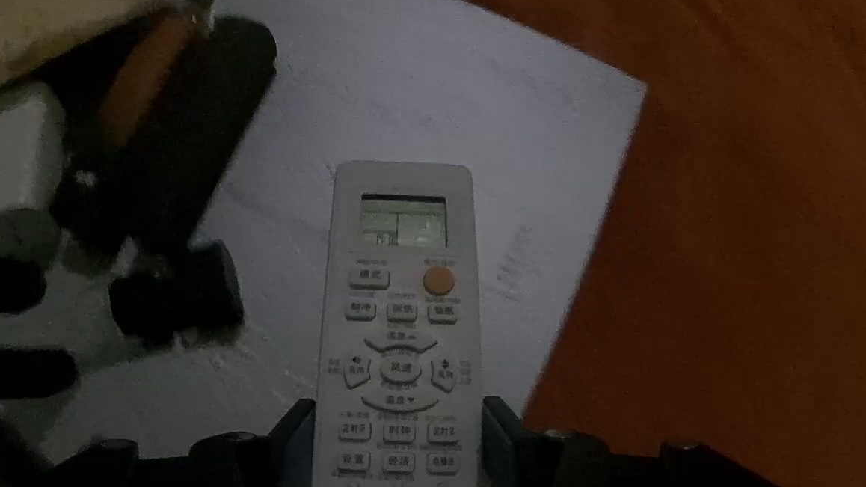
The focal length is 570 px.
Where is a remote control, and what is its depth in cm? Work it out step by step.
Position in the image: (398, 370)
Endpoints: (320, 360), (479, 365)
Size in pixels = √((479 − 320)² + (365 − 360)²) = 159 px
True size ≈ 3.6 cm
Depth = focal length × true size / size in pixels = 570 × 3.6 / 159 = 12.9 cm
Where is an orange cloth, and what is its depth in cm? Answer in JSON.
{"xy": [789, 296], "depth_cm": 22.4}
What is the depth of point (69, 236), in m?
0.183
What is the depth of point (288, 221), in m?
0.181
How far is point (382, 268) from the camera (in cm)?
13.4
